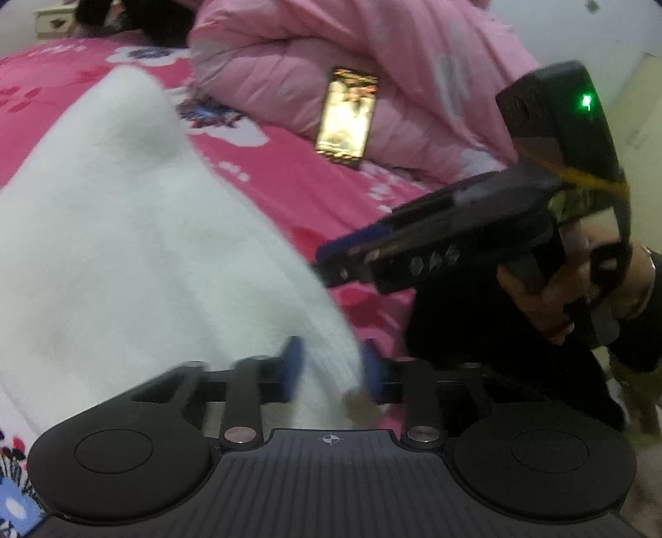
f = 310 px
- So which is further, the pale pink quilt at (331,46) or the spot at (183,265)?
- The pale pink quilt at (331,46)
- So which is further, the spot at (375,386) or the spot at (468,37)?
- The spot at (468,37)
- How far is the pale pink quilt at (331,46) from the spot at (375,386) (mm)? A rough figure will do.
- 481 millimetres
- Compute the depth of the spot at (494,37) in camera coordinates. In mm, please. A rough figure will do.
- 363 millimetres
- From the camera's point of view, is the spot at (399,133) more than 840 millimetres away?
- No
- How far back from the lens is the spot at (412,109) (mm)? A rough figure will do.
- 441 millimetres
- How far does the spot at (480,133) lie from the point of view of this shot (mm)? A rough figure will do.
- 464 millimetres
